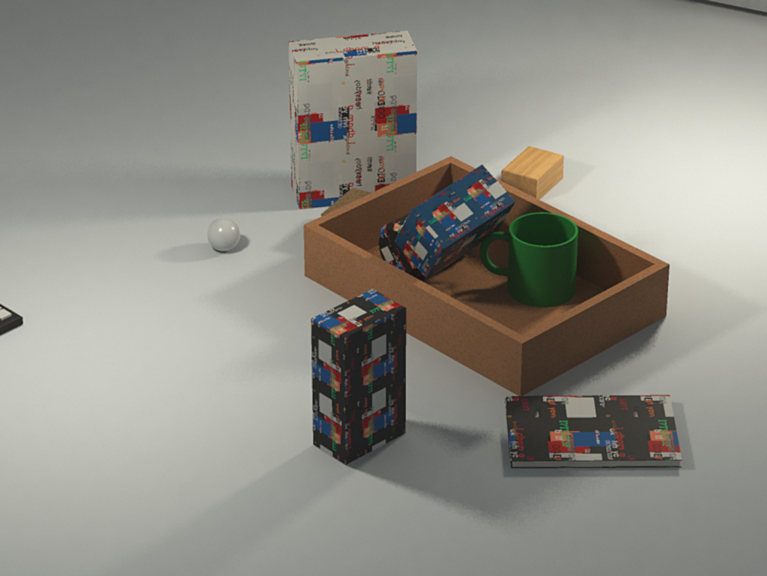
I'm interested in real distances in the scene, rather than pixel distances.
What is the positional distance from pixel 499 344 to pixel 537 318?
0.16 m

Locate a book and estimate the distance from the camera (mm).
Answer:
(592,431), 3079 mm

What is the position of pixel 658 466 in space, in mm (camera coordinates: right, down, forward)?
(312, 203, 3036)

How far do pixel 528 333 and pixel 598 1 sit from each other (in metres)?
1.07

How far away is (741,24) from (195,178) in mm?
921

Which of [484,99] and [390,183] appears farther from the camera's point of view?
[484,99]

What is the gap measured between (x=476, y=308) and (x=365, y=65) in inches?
14.29

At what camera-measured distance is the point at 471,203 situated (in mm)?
3288

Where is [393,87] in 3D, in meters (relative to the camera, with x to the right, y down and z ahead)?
(0.013, -0.260, 3.471)

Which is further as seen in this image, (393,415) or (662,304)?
(662,304)

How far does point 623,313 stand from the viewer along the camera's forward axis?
324.4 cm

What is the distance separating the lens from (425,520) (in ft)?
9.68

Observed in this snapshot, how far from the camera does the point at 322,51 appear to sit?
3449 millimetres

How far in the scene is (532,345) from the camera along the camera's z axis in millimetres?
3136

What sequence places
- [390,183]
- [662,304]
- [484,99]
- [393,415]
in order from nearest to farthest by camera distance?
1. [393,415]
2. [662,304]
3. [390,183]
4. [484,99]

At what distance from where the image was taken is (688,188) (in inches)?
141.18

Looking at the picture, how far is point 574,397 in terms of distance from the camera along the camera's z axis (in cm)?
314.0

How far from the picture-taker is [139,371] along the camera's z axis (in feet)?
10.52
